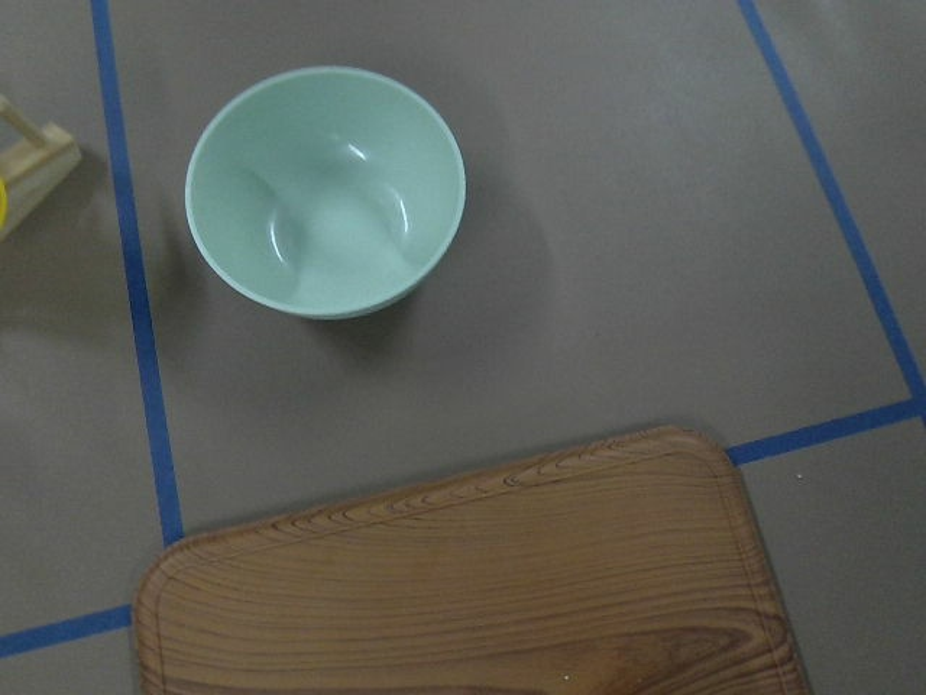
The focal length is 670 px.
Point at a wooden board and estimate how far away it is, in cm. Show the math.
Location: (599, 568)
Opposite edges: (158, 561), (766, 561)
Size in pixels = 766 − 158 = 608 px
True size ≈ 29.5 cm
Depth = focal length × true size / size in pixels = 670 × 29.5 / 608 = 32.5 cm
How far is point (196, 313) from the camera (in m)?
0.367
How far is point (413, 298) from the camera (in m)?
0.372
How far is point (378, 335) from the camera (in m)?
0.366
